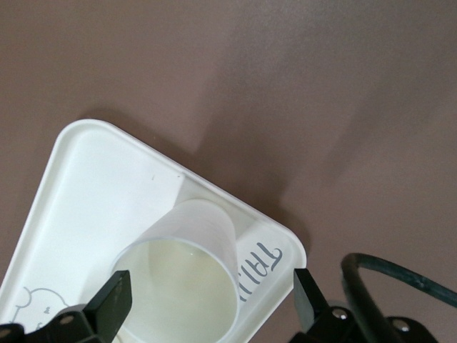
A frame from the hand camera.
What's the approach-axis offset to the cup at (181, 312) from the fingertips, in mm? 21 millimeters.
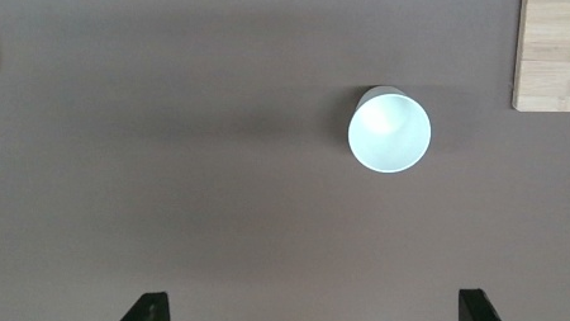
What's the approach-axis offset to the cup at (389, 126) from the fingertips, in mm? 359 millimeters.
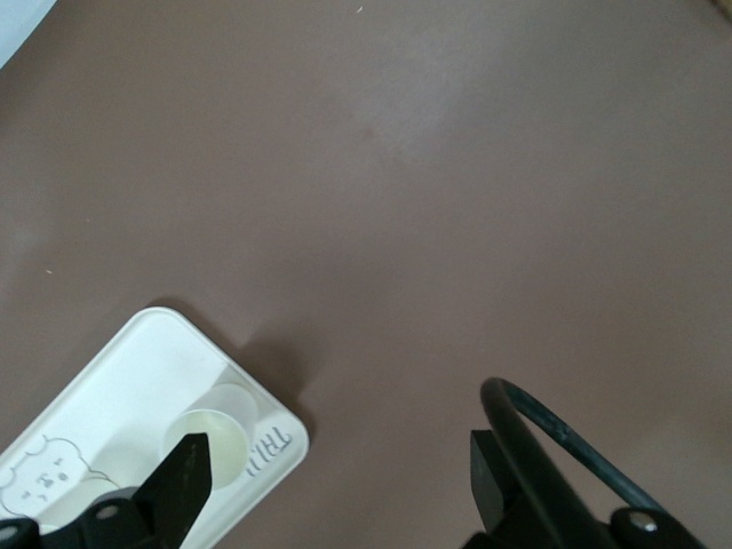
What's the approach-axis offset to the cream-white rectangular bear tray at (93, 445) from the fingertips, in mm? 277 millimeters.
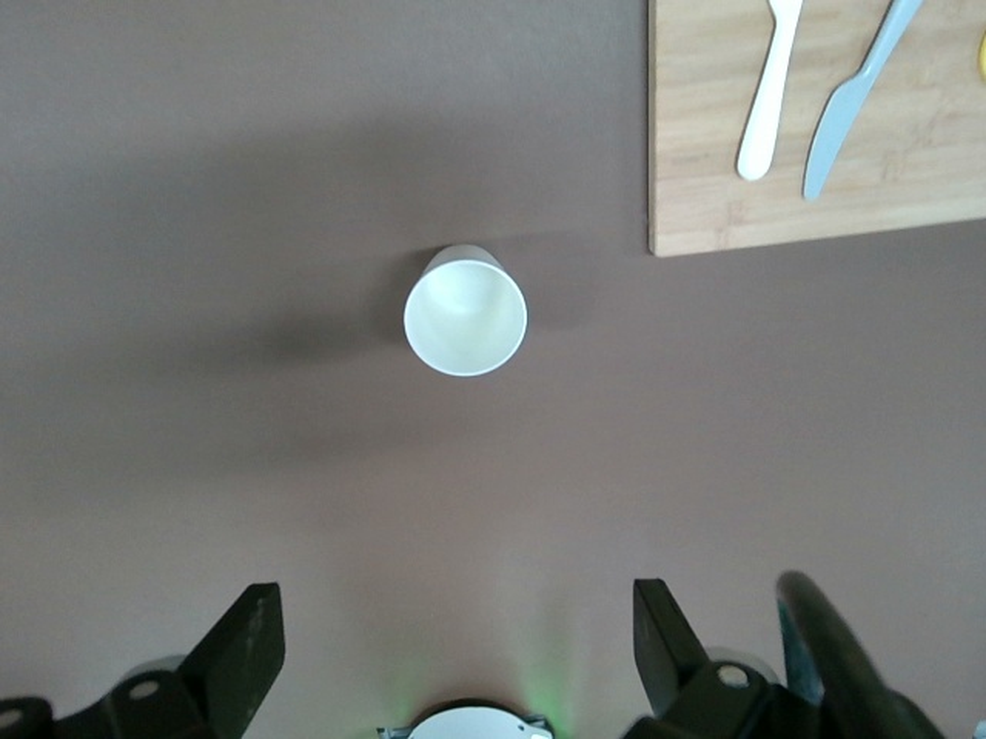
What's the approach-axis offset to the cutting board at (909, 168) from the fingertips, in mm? 268 millimeters.
